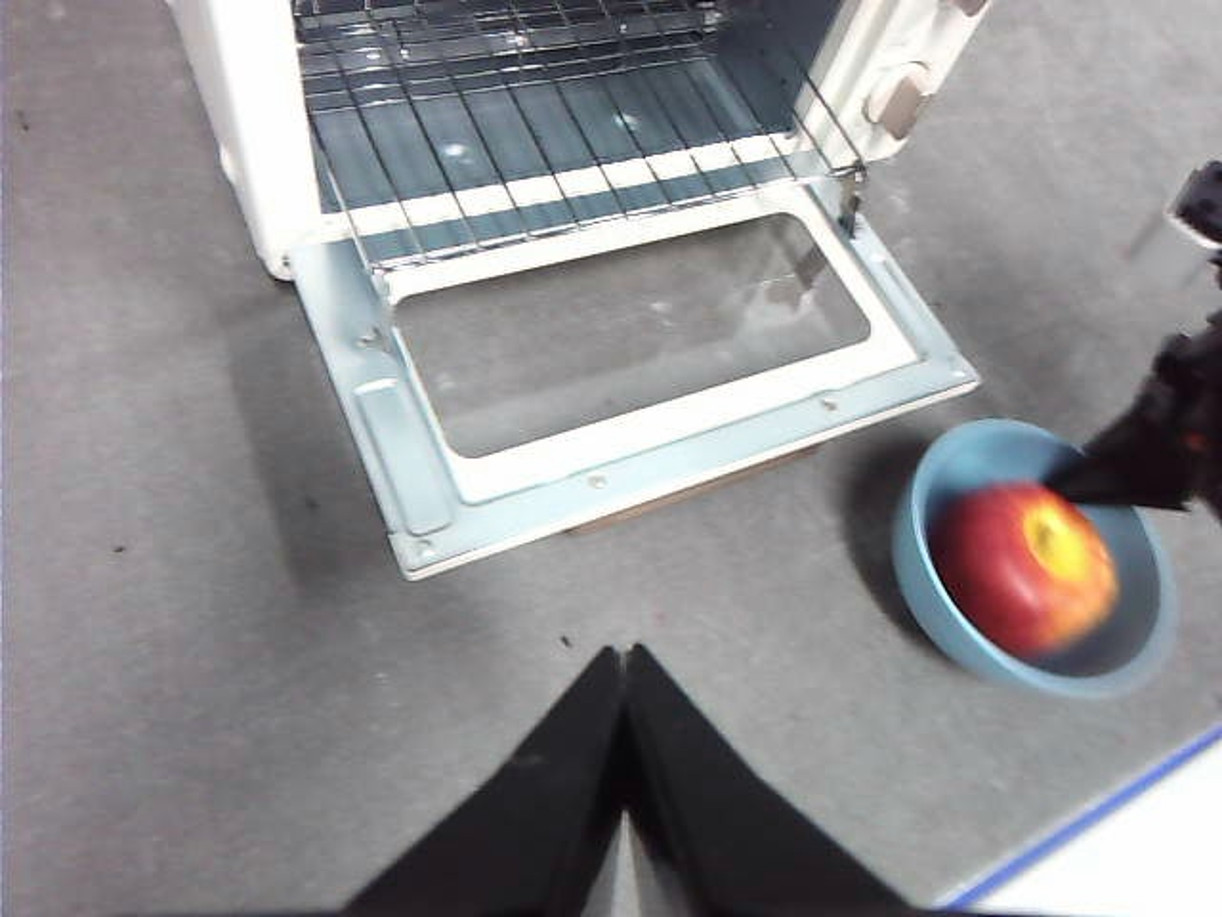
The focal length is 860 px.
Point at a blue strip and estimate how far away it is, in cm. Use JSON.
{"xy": [1177, 759], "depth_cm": 40.3}
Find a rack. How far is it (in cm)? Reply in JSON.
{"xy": [478, 125], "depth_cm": 47.3}
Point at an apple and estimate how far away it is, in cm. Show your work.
Position in the image: (1024, 564)
Edge pixels: (976, 492), (1076, 641)
Apparent size = sqrt((1076 - 976)^2 + (641 - 492)^2) = 179 px
Actual size ≈ 7.4 cm
Distance = focal length * actual size / apparent size = 860 * 7.4 / 179 = 35.6 cm
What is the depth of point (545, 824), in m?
0.078
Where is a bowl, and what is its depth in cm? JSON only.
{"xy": [982, 453], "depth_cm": 41.7}
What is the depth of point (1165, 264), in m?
0.569
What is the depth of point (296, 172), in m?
0.348
